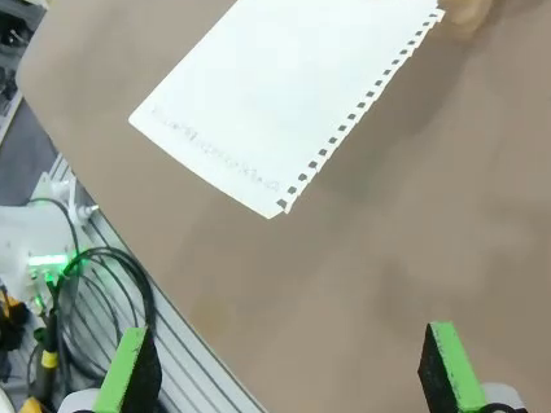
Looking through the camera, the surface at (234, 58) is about 28.9 centimetres away.
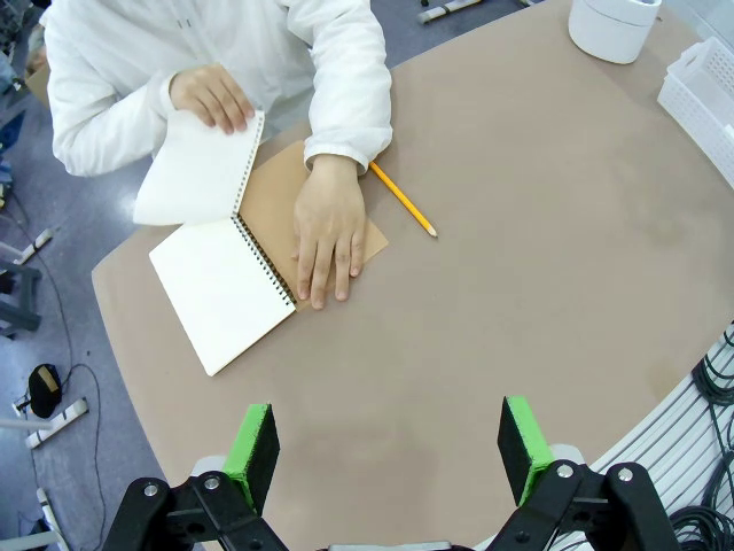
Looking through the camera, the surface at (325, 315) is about 49.2 centimetres away.
